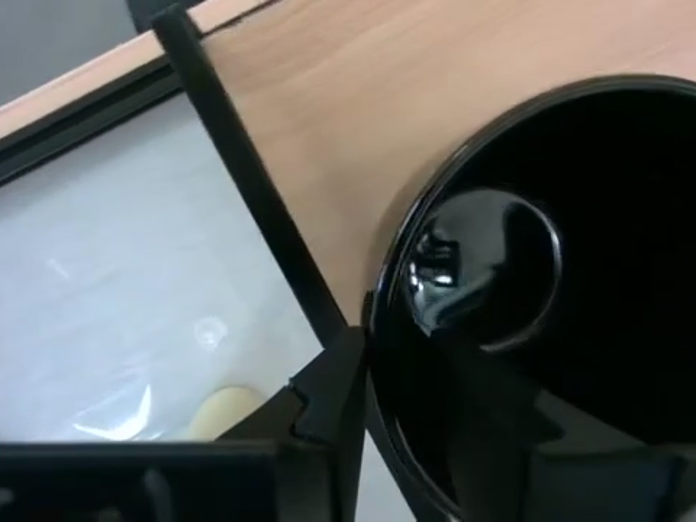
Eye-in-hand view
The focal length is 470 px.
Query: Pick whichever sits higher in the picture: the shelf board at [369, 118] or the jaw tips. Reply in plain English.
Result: The shelf board at [369, 118] is higher in the picture.
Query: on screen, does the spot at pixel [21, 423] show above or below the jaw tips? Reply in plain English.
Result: In the frame, the spot at pixel [21, 423] is below the jaw tips.
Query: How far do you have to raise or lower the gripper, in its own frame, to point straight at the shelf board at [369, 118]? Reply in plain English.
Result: Moving 47 mm up aligns it.
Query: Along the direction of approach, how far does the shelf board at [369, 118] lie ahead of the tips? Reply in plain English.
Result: About 97 mm, forward only.
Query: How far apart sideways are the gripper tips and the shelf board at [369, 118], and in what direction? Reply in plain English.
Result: I'd say 6 mm to the left.
